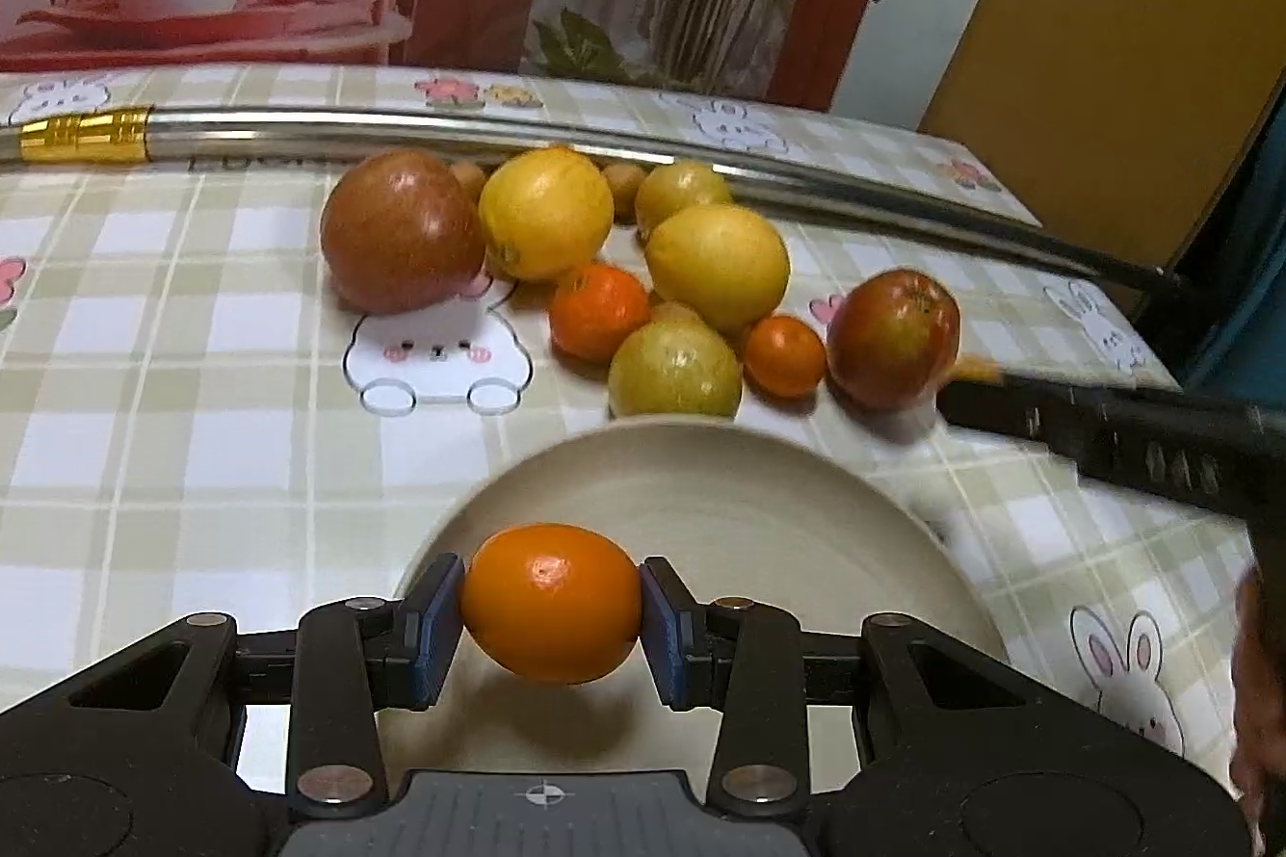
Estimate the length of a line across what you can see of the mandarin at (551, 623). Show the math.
Real size ≈ 3.2 cm
Endpoints: (551, 523), (551, 684)
Apparent size = 684 - 523 = 161 px
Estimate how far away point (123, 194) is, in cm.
29.9
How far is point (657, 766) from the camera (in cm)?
17.9
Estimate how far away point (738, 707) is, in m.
0.075
